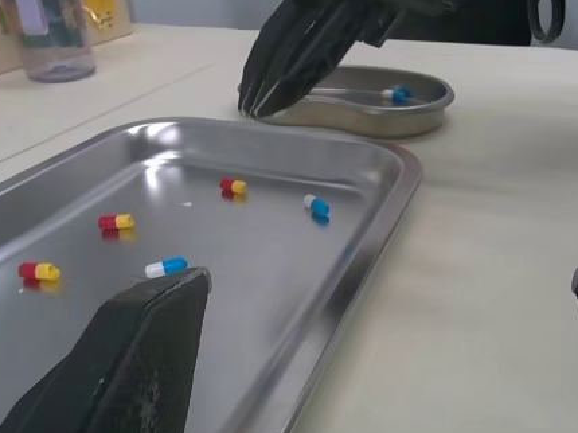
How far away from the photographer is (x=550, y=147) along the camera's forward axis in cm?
35.0

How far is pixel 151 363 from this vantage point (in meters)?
0.075

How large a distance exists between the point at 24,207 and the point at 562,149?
0.333 meters

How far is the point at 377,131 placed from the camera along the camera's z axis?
37.8 centimetres

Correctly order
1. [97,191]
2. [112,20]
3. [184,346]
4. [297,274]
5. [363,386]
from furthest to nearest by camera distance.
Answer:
[112,20] > [97,191] > [297,274] > [363,386] > [184,346]

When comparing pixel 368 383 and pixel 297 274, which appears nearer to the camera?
pixel 368 383

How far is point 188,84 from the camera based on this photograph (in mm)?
539

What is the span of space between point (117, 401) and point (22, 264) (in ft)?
0.720

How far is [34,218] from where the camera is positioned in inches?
11.90

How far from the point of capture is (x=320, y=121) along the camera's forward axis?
400 mm

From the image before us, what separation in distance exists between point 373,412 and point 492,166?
212 mm

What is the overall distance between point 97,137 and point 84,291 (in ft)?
0.467

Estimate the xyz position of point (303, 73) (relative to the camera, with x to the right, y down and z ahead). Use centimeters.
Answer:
(0.7, -6.2, 23.4)

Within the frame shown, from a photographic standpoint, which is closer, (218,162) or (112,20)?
(218,162)

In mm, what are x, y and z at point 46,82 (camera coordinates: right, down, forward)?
(-239, -133, 561)

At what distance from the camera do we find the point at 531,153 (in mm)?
343

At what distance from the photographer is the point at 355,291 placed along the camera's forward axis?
0.656ft

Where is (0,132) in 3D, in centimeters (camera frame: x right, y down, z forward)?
(-22.0, -6.4, 43.5)

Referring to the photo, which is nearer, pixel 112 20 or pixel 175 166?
pixel 175 166

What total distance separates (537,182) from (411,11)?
141 mm

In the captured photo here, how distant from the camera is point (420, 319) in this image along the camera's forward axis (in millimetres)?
207

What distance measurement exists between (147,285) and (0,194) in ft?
0.791

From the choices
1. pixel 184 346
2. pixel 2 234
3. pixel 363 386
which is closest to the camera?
pixel 184 346
